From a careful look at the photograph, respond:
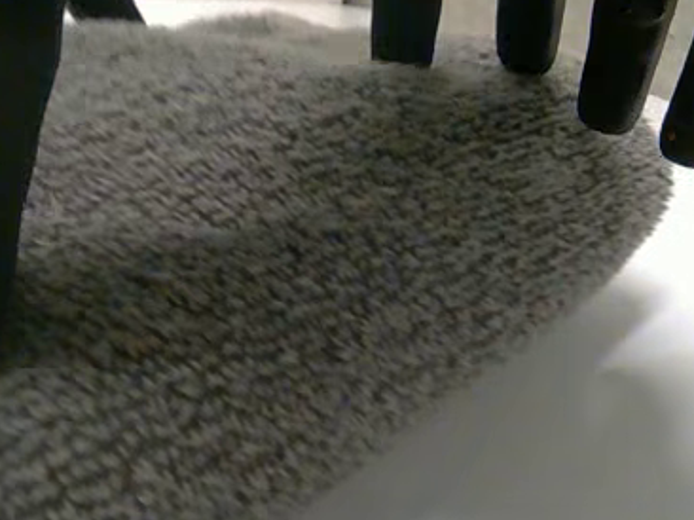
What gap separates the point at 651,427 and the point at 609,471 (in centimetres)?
2.4

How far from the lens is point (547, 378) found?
0.604ft

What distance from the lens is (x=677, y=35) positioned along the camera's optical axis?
61.9 centimetres

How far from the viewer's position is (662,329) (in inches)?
8.62

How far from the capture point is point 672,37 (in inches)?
24.50

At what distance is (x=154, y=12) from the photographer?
68.5 cm

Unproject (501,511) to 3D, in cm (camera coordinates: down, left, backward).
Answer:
(4.8, -3.0, -13.9)

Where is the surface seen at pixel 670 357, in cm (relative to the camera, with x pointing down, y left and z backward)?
(2.7, -9.0, -20.3)

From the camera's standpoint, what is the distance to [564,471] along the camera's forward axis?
0.498 feet

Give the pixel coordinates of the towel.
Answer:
[258,319]

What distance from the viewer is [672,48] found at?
2.046 ft

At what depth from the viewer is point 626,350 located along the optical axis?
0.203 m
